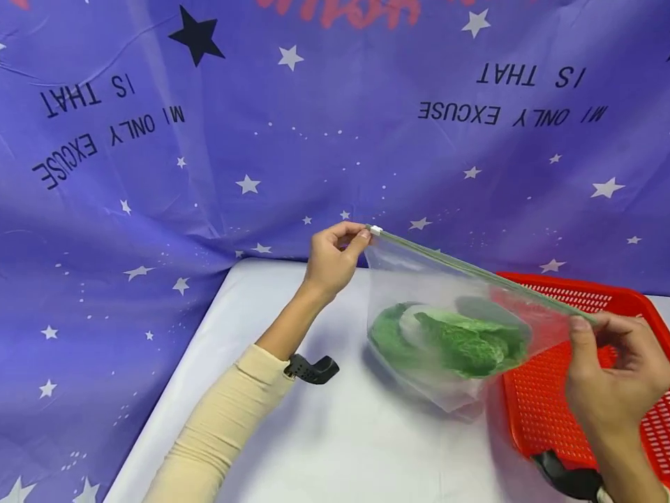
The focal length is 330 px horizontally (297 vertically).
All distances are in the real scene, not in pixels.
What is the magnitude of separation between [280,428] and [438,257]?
0.400 m

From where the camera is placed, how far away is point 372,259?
0.457m

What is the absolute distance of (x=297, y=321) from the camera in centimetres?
39.0

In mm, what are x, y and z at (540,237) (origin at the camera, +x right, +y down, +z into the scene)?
(416, -31, 671)

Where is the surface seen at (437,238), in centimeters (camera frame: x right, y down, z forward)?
(21.9, -3.0, 70.0)

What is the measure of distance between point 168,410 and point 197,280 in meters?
0.274

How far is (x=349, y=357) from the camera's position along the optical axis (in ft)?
1.992

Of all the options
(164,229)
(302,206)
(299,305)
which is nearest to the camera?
(299,305)

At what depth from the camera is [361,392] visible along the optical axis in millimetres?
560

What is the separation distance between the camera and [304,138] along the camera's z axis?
520 millimetres

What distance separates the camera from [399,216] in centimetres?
64.5

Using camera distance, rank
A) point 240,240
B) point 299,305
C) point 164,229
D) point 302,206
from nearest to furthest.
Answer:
1. point 299,305
2. point 164,229
3. point 302,206
4. point 240,240

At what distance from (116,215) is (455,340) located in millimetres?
461

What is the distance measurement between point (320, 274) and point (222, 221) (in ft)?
1.097

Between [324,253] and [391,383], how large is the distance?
0.316 metres

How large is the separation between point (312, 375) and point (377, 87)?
44.3cm

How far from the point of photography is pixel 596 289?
2.028 ft

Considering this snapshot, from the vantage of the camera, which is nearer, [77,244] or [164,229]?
[77,244]

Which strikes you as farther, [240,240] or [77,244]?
[240,240]

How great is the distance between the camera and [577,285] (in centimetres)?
62.7

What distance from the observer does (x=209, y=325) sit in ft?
2.112

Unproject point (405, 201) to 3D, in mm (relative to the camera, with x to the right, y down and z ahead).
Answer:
(132, -103, 618)
